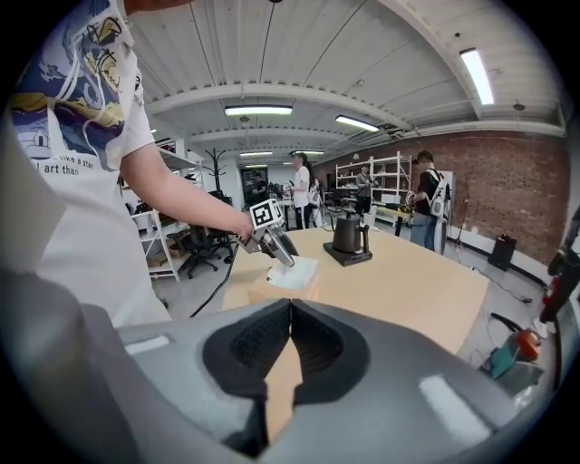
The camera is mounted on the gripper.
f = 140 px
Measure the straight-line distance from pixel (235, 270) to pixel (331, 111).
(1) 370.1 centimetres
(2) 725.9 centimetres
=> 1
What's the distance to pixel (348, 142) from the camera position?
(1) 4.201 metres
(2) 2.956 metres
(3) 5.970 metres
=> 1
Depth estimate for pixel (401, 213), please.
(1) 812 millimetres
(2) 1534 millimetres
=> 2
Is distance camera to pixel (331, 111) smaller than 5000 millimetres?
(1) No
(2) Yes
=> 2
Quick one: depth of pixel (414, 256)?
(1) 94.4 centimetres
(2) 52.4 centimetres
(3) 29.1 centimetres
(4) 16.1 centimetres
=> 2
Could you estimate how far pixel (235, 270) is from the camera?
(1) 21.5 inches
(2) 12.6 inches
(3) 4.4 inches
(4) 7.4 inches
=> 1
